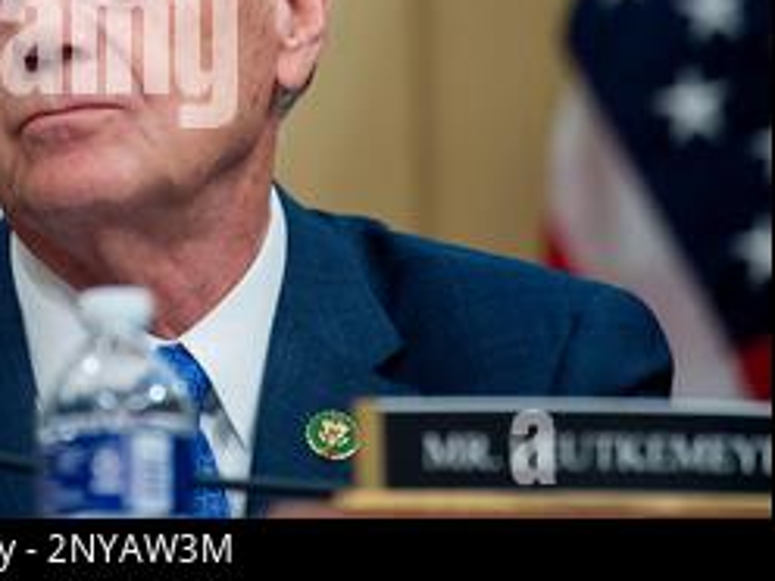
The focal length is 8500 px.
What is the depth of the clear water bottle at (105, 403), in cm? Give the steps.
Edges: (115, 287), (115, 516)
True size ≈ 8.7 cm
Apparent size = 516 - 287 = 229 px
Distance from the camera = focal length * true size / apparent size = 8500 * 8.7 / 229 = 322.9 cm
